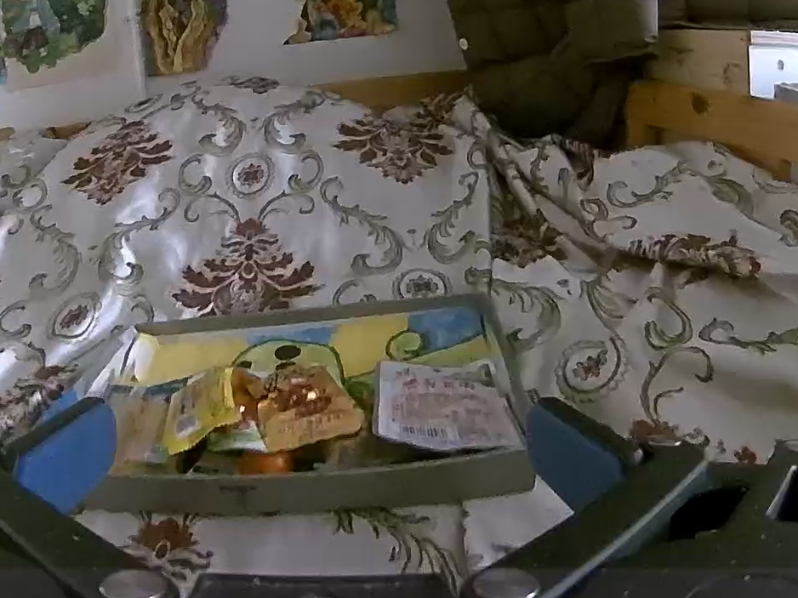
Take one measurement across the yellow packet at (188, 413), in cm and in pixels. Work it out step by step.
Physical size ≈ 5.4 cm
Edge pixels: (163, 428), (233, 389)
Apparent size = √((233 − 163)² + (428 − 389)²) = 80 px
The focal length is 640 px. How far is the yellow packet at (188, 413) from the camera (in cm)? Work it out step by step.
Distance = focal length × physical size ÷ apparent size = 640 × 5.4 ÷ 80 = 43.2 cm
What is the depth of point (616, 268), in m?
0.573
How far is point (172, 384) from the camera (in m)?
0.552
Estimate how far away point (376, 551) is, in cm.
34.0
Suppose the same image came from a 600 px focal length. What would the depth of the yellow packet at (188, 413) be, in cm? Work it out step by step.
Distance = focal length × physical size ÷ apparent size = 600 × 5.4 ÷ 80 = 40.5 cm
